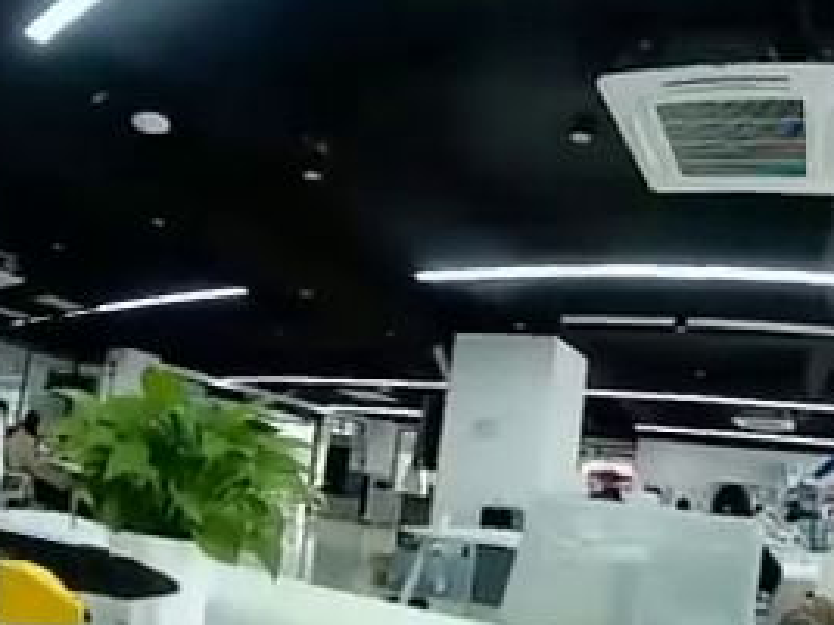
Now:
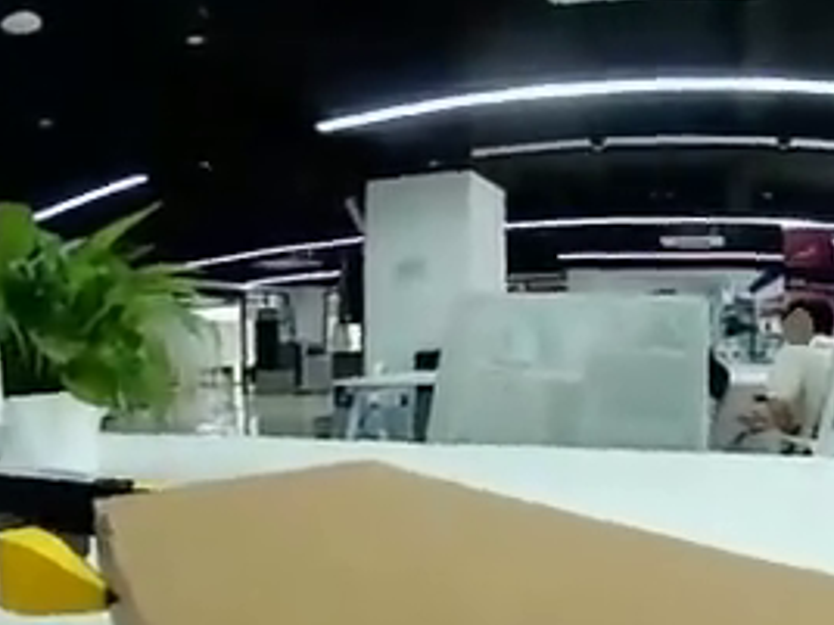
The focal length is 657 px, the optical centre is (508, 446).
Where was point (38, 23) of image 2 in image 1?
[167, 126]
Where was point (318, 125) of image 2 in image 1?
[418, 274]
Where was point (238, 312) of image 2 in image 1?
[312, 433]
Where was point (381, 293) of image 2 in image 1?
[457, 446]
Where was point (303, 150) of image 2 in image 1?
[400, 295]
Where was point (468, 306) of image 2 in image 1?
[548, 505]
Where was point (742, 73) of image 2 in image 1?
[822, 266]
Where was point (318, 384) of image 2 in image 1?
[381, 517]
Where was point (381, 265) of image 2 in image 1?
[460, 418]
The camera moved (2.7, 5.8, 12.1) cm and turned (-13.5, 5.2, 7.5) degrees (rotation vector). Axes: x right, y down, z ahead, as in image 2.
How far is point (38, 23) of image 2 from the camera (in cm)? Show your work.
In image 1: (167, 126)
Lens distortion: too large to triangulate
Depth by eye: about 202.9 cm
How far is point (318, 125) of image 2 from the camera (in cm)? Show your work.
In image 1: (418, 274)
Lens distortion: too large to triangulate
Depth by eye: about 395.6 cm
